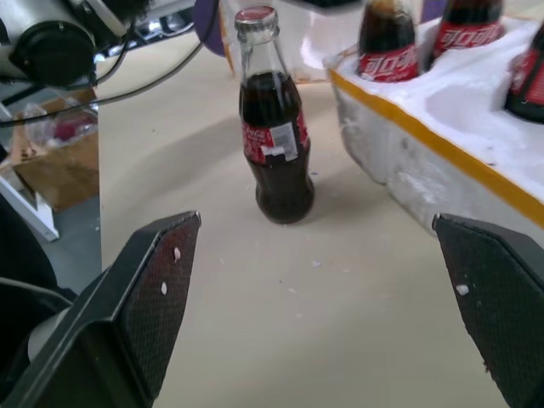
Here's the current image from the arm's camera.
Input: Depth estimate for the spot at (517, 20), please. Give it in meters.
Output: 0.280 m
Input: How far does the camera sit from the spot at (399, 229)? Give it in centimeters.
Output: 29.2 cm
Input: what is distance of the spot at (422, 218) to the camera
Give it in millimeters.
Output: 272 mm
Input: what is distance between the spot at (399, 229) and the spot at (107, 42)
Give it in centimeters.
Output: 30.8 cm
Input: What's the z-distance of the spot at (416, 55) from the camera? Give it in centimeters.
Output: 28.2 cm
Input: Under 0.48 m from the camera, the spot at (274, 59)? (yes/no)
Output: Yes
